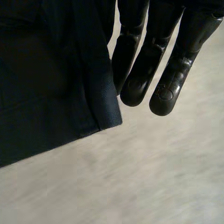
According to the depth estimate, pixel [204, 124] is 74.1 centimeters from the camera.
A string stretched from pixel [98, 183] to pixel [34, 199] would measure 17.8 centimeters.
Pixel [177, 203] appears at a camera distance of 62.0 centimeters.
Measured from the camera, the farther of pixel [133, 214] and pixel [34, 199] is pixel [133, 214].
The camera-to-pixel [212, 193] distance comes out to 67.7 centimeters.
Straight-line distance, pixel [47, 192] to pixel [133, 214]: 26.4 centimeters.
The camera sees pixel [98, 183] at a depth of 54.5 centimeters.
